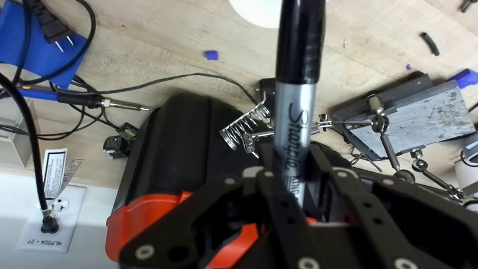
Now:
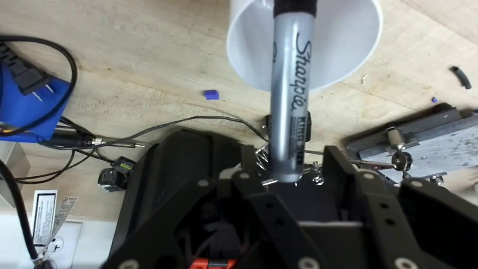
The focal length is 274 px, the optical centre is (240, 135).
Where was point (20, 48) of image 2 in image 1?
[48, 1]
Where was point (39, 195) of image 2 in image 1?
[49, 154]
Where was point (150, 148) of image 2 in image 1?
[152, 113]
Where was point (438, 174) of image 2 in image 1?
[417, 147]
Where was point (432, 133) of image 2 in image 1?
[408, 100]
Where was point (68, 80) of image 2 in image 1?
[86, 36]
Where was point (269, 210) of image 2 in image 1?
on the gripper
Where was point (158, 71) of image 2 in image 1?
[165, 30]
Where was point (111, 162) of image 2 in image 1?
[116, 128]
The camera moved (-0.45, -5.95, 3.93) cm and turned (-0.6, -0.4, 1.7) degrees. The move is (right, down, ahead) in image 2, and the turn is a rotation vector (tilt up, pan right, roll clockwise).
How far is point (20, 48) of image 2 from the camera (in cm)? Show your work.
In image 1: (48, 1)
Lens distortion: small
With the camera's turn undone = (48, 1) rotated by (0.6, 0.4, -1.7) degrees = (46, 4)
Shift in y = 4 − 48 = -44 px
Pixels from centre = 4 − 135 = -131 px
Depth = (focal length × move down − pixels from centre × move ahead) ÷ shift = (274 × (-5.95) − (-131) × 3.93) ÷ (-44) = (-1630.3 − (-514.83)) ÷ (-44) = -1115.47 ÷ (-44) = 25.4 cm
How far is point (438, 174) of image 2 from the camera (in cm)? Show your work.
In image 1: (417, 147)
Lens distortion: small
With the camera's turn undone = (417, 147) rotated by (0.6, 0.4, -1.7) degrees = (420, 139)
Shift in y = 139 − 174 = -35 px
Pixels from centre = 139 − 135 = 4 px
Depth = (focal length × move down − pixels from centre × move ahead) ÷ shift = (274 × (-5.95) − 4 × 3.93) ÷ (-35) = (-1630.3 − 15.72) ÷ (-35) = -1646.02 ÷ (-35) = 47.0 cm
